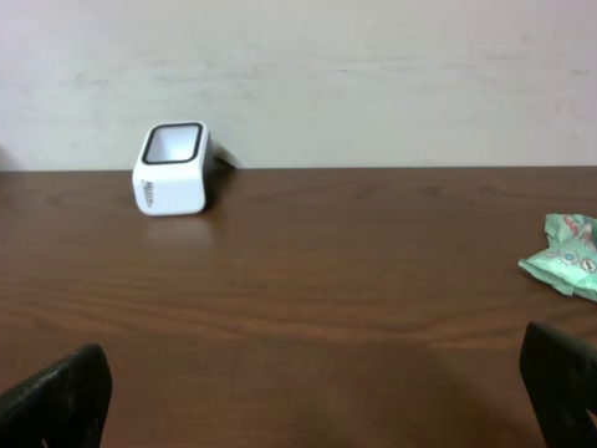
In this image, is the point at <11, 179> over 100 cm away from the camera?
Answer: no
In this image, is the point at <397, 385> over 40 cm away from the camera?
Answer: no
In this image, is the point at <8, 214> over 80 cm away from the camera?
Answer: no
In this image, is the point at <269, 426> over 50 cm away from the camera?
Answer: no
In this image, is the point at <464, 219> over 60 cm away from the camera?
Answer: no
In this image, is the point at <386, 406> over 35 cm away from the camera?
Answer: no
